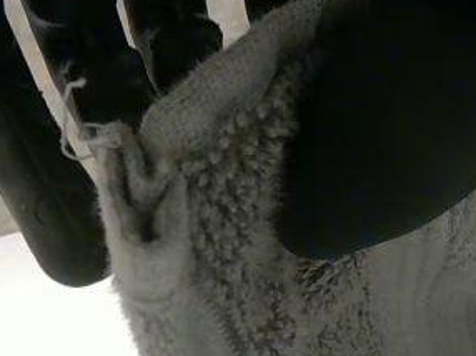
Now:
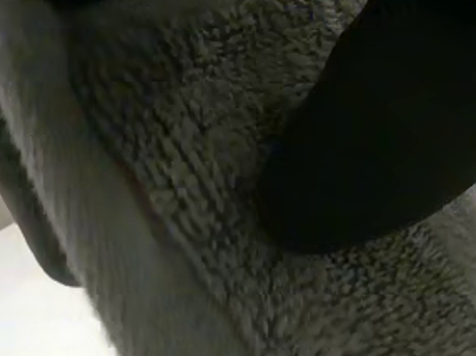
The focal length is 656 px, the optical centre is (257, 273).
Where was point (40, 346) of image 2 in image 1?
[31, 335]
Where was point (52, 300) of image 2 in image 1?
[55, 297]
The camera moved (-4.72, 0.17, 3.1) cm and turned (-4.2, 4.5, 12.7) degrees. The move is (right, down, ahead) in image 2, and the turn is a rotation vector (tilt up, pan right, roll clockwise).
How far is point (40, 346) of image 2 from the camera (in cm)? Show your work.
Same point in image 1: (31, 335)
Lens distortion: small
Without the rotation = (31, 335) rotated by (4.2, -4.5, -12.7) degrees = (-12, 343)
Disparity in x = -12 − 40 = -52 px
Pixels from centre = -12 − 257 = -269 px
Depth = (focal length × move right − pixels from centre × move ahead) ÷ disparity = (656 × (-4.72) − (-269) × 3.1) ÷ (-52) = (-3096.32 − (-833.9)) ÷ (-52) = -2262.42 ÷ (-52) = 43.5 cm
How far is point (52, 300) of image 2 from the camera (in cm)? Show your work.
Same point in image 1: (55, 297)
Lens distortion: small
Without the rotation = (55, 297) rotated by (4.2, -4.5, -12.7) degrees = (3, 300)
Disparity in x = 3 − 52 = -49 px
Pixels from centre = 3 − 257 = -254 px
Depth = (focal length × move right − pixels from centre × move ahead) ÷ disparity = (656 × (-4.72) − (-254) × 3.1) ÷ (-49) = (-3096.32 − (-787.4)) ÷ (-49) = -2308.92 ÷ (-49) = 47.1 cm
